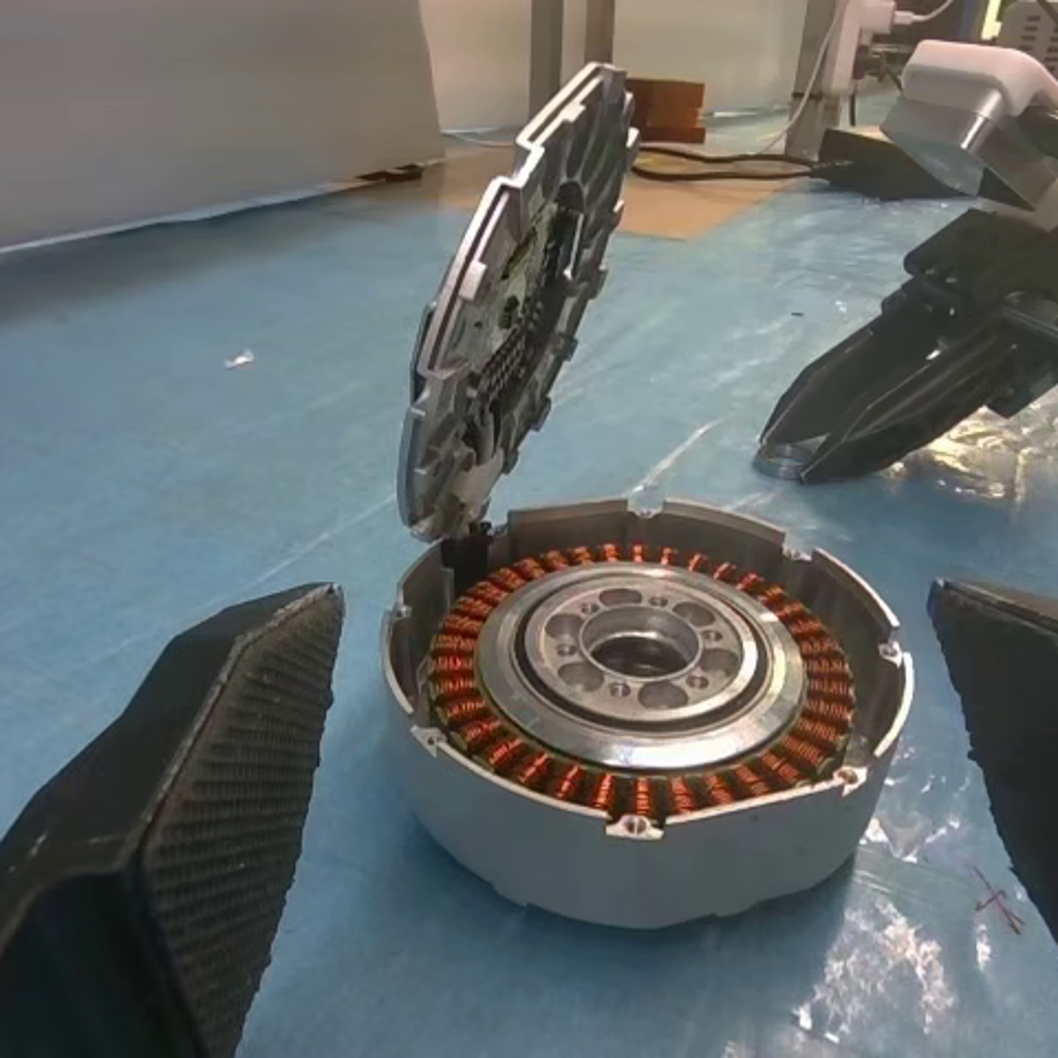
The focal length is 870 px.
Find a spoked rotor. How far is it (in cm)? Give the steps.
Location: (512, 333)
Edge pixels: (411, 530), (614, 68)
Apparent size = sqrt((614 - 411)^2 + (530 - 68)^2) = 505 px
Physical size: about 8.6 cm
Depth = focal length * physical size / apparent size = 870 * 8.6 / 505 = 14.8 cm
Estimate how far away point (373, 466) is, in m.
0.284
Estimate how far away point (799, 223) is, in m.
0.654
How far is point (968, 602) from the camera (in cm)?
9.5
